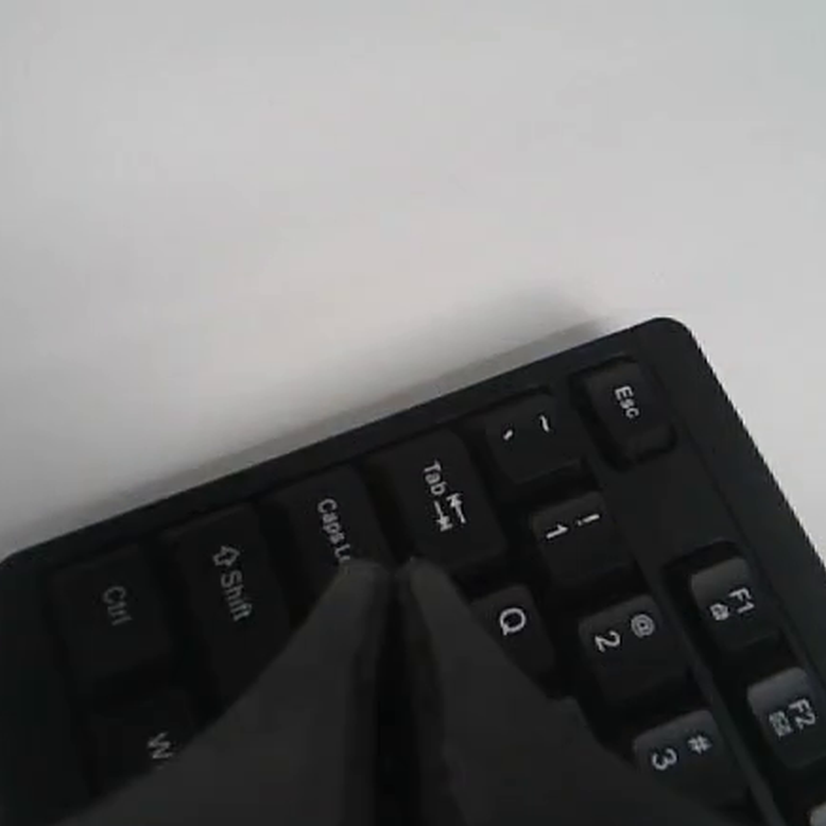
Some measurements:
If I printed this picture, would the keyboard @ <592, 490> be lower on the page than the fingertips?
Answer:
No.
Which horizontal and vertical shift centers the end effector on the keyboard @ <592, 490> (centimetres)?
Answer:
Jog 3.6 cm to the right and 0.5 cm up.
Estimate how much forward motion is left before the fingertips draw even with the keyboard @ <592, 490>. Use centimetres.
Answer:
I'd say 4.6 cm.
